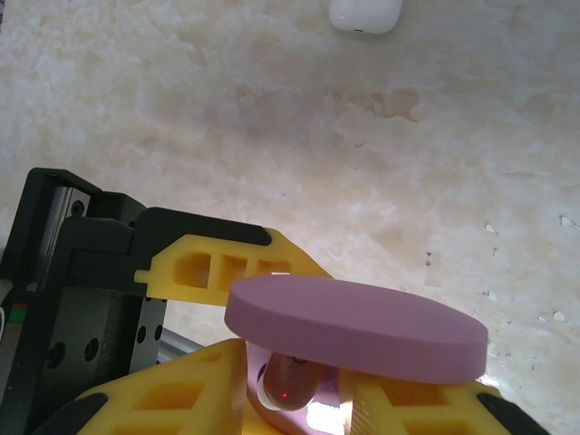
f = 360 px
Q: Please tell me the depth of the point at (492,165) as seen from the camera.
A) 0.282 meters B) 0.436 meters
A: A
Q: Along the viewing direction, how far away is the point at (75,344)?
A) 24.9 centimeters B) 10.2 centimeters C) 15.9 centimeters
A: B
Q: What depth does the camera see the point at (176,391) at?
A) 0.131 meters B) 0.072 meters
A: B
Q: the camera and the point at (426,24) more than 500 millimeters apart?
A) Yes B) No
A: B
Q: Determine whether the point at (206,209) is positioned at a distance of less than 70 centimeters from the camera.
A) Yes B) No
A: A
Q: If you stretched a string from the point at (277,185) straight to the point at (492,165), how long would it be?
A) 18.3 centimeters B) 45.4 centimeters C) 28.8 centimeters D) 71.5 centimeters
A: A
